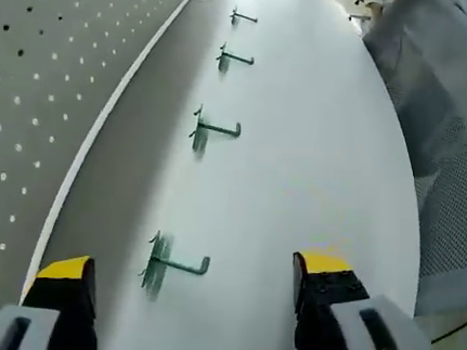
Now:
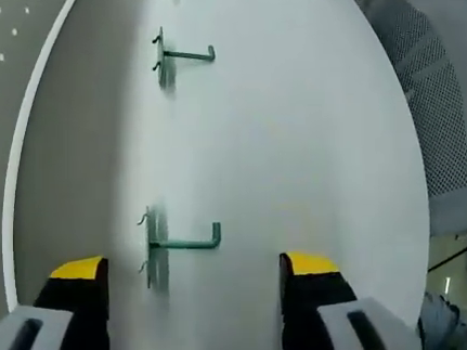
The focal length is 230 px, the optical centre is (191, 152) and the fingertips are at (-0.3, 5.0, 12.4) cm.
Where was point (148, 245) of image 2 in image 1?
[150, 257]
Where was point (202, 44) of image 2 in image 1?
[232, 121]
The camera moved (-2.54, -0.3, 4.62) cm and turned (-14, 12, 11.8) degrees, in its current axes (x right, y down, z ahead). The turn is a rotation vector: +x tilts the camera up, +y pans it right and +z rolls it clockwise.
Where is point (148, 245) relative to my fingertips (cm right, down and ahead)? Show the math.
Match in image 1: (150, 257)
Lens distortion: too large to triangulate
Depth ≈ 12.2 cm
Right of the camera ≈ -2.4 cm
Down from the camera ≈ 5.3 cm
Offset = (right, down, depth) - fingertips = (-2.4, 5.3, 12.2) - (-0.3, 5.0, 12.4) = (-2.1, 0.3, -0.2) cm
Would closing now pinch that exact spot? maybe
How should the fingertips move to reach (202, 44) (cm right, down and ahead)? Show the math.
Match in image 1: (232, 121)
Lens distortion: small
With the camera's turn undone = (232, 121) rotated by (14, -12, -11.8) degrees = (171, 58)
Shift in x = 171 - 202 = -31 px
Pixels from centre = 171 - 191 = -20 px
Depth = (focal length · move right - pixels from centre · move ahead) / shift = (230 · (-2.54) - (-20) · 4.62) / (-31) = (-584.2 - (-92.4)) / (-31) = -491.8 / (-31) = 15.9 cm
Right of the camera ≈ 0.8 cm
Down from the camera ≈ -8.1 cm
Offset = (right, down, depth) - fingertips = (0.8, -8.1, 15.9) - (-0.3, 5.0, 12.4) = (1.1, -13.1, 3.5) cm
Would closing now pinch that exact spot? no
